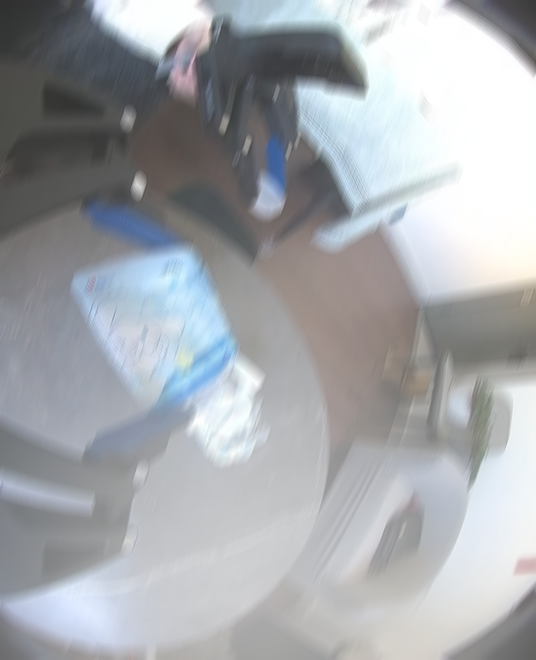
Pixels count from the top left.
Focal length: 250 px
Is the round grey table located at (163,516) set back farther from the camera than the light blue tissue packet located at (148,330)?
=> yes
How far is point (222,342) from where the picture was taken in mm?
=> About 118 mm.
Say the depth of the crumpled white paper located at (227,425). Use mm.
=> 152 mm, roughly.
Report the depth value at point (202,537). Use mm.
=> Point (202,537) sits about 155 mm away.
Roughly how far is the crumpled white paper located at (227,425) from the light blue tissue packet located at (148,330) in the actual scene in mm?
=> I'd say 86 mm.
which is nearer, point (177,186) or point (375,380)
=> That's point (177,186).
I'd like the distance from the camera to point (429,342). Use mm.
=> 2043 mm or so.
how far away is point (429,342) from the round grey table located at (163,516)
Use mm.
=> approx 2569 mm
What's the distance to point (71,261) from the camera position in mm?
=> Maybe 129 mm.
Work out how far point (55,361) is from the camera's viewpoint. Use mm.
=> Its depth is about 118 mm.
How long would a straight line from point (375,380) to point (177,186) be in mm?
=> Roughly 1348 mm.
